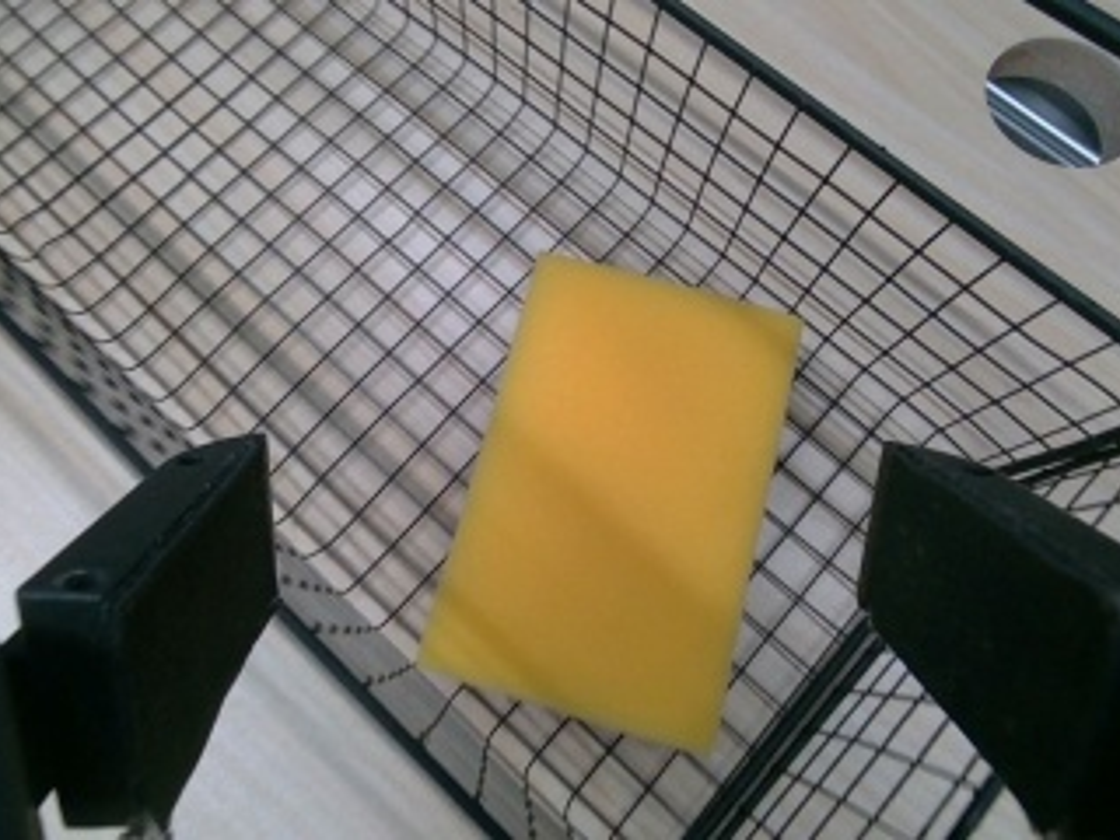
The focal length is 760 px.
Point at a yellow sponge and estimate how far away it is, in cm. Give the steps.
Position in the image: (582, 621)
Edges: (563, 712), (678, 290)
Apparent size = sqrt((678 - 563)**2 + (712 - 290)**2) = 437 px
True size ~ 10.4 cm
Distance = focal length * true size / apparent size = 760 * 10.4 / 437 = 18.1 cm
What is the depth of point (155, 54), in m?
0.254
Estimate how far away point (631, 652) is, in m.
0.167
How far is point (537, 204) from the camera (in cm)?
23.5
